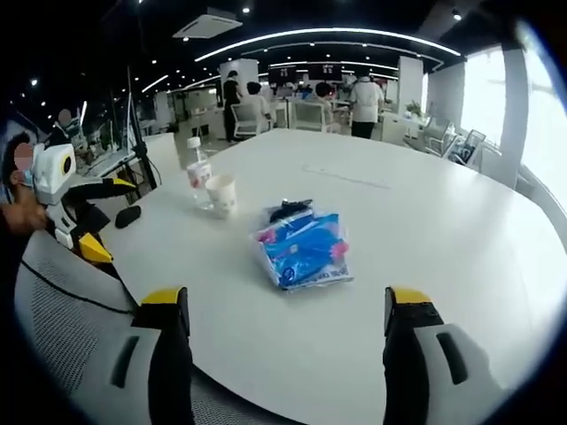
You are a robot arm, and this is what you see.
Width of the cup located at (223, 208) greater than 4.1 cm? yes
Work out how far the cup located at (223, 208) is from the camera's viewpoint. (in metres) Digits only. 0.385
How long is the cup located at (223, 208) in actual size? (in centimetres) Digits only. 9.7
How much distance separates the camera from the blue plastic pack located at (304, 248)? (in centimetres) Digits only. 27.3
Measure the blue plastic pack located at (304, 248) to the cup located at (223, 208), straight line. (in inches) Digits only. 8.1
